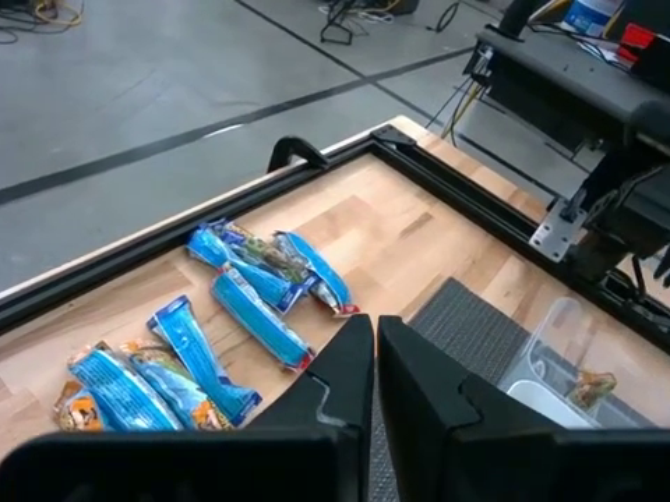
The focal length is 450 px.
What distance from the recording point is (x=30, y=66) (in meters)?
2.107

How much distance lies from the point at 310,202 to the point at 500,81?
605mm

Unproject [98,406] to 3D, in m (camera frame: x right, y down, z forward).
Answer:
(-0.174, 0.114, 0.328)

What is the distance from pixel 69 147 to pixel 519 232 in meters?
1.787

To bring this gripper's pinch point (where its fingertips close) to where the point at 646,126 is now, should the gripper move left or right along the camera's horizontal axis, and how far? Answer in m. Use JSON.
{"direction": "right", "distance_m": 0.220}

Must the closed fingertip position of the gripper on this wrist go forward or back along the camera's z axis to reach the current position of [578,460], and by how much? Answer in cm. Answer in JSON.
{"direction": "back", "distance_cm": 7.4}

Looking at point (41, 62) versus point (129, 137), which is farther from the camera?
point (41, 62)

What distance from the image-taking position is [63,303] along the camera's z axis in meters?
0.392

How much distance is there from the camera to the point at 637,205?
54.1 cm

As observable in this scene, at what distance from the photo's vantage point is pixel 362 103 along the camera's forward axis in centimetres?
275.8

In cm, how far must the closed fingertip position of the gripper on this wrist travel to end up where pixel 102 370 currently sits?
31.1

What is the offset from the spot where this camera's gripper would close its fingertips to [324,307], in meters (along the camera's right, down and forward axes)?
(-0.021, 0.039, 0.366)

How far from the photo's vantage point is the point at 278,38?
3.095 meters

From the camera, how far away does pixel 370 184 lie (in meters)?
0.664

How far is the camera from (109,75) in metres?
2.223

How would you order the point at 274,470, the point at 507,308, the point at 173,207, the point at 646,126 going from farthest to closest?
the point at 173,207 > the point at 507,308 > the point at 646,126 > the point at 274,470

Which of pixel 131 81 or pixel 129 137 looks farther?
pixel 131 81

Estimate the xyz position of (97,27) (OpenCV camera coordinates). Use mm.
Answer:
(-1342, -1263, 2532)

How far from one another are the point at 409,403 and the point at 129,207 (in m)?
1.760

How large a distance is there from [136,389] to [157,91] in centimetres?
222.7

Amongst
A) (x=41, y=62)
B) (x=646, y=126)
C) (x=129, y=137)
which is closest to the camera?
(x=646, y=126)

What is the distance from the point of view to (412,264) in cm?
56.7

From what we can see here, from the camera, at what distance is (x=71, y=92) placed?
2.051 m

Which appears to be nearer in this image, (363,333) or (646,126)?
(363,333)

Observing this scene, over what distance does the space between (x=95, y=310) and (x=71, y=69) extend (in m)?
2.287

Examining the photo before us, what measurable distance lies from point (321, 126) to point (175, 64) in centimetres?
87.9

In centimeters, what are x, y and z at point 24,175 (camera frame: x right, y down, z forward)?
(-112.7, -27.6, 162.5)
